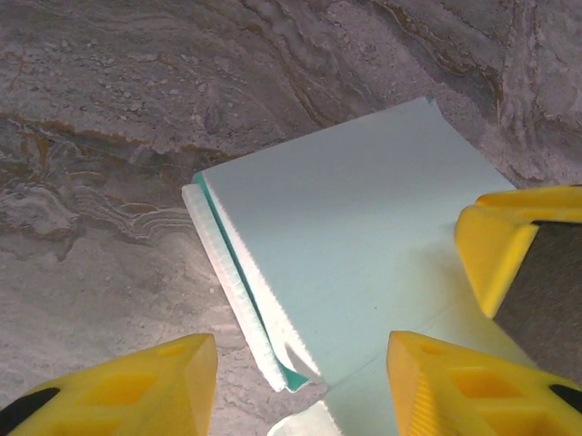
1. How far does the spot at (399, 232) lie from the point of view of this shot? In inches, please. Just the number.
6.4
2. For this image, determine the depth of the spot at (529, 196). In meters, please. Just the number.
0.133
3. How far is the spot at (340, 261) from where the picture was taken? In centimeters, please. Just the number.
14.9
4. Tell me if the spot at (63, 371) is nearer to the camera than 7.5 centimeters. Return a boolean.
false
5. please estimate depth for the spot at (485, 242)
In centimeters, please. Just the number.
12.0
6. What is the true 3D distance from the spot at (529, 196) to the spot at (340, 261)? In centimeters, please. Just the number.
7.6
